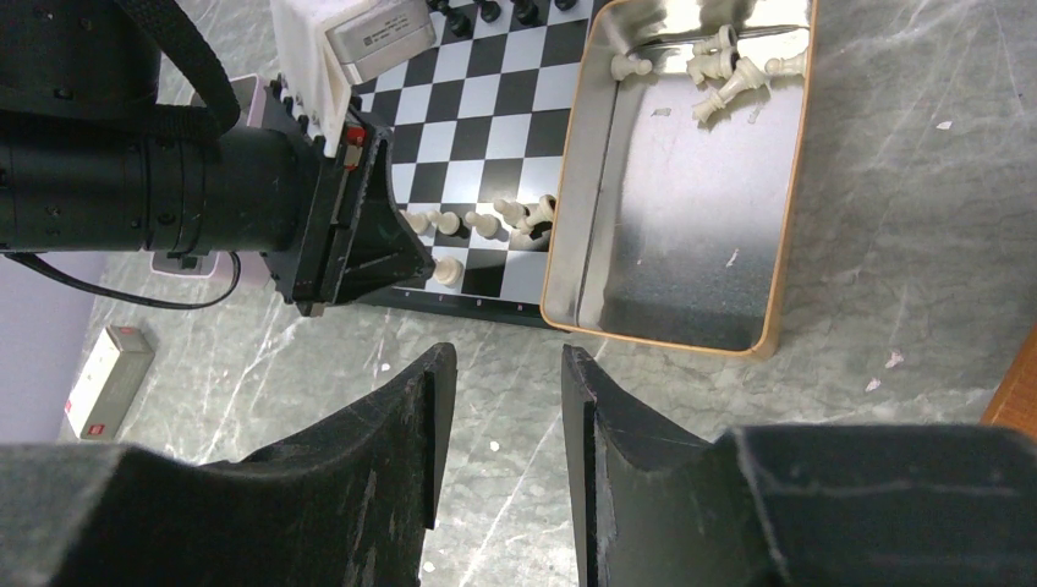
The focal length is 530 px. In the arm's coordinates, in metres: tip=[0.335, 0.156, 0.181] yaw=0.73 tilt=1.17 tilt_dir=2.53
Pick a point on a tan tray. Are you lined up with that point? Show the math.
Tan tray: at (671, 235)
Where the gripper would land if lowered straight down: (670, 389)
Gap right in the picture ≈ 0.008 m
Gap up in the picture ≈ 0.088 m
Picture right, in the arm's axes = (cos(yaw), sin(yaw)) = (cos(0.73), sin(0.73)) = (0.745, 0.667)
Picture up, in the arm's axes = (-sin(yaw), cos(yaw)) = (-0.667, 0.745)
Move = gap right × picture right + gap up × picture up = 0.008 × (0.745, 0.667) + 0.088 × (-0.667, 0.745) = (-0.053, 0.071) m
Goal = tip + move = (0.335, 0.156) + (-0.053, 0.071) = (0.282, 0.227) m
Distance to move = √((-0.053)² + 0.071²) = 0.089 m
Lined up (within 0.02 m)? 0.089 ≥ 0.02, so no
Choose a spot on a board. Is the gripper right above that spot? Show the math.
Board: at (473, 103)
Where the gripper would land if lowered straight down: (670, 389)
Gap right in the picture ≈ -0.123 m
Gap up in the picture ≈ 0.207 m
Picture right, in the arm's axes = (cos(yaw), sin(yaw)) = (cos(0.73), sin(0.73)) = (0.745, 0.667)
Picture up, in the arm's axes = (-sin(yaw), cos(yaw)) = (-0.667, 0.745)
Move = gap right × picture right + gap up × picture up = -0.123 × (0.745, 0.667) + 0.207 × (-0.667, 0.745) = (-0.230, 0.072) m
Goal = tip + move = (0.335, 0.156) + (-0.230, 0.072) = (0.105, 0.228) m
Distance to move = √((-0.230)² + 0.072²) = 0.241 m
Lined up (within 0.02 m)? 0.241 ≥ 0.02, so no
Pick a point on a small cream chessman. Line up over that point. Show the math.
Small cream chessman: at (722, 42)
Where the gripper would land if lowered straight down: (670, 389)
Gap right in the picture ≈ 0.049 m
Gap up in the picture ≈ 0.193 m
Picture right, in the arm's axes = (cos(yaw), sin(yaw)) = (cos(0.73), sin(0.73)) = (0.745, 0.667)
Picture up, in the arm's axes = (-sin(yaw), cos(yaw)) = (-0.667, 0.745)
Move = gap right × picture right + gap up × picture up = 0.049 × (0.745, 0.667) + 0.193 × (-0.667, 0.745) = (-0.092, 0.176) m
Goal = tip + move = (0.335, 0.156) + (-0.092, 0.176) = (0.243, 0.332) m
Distance to move = √((-0.092)² + 0.176²) = 0.199 m
Already lined up (within 0.02 m)? 0.199 ≥ 0.02, so no
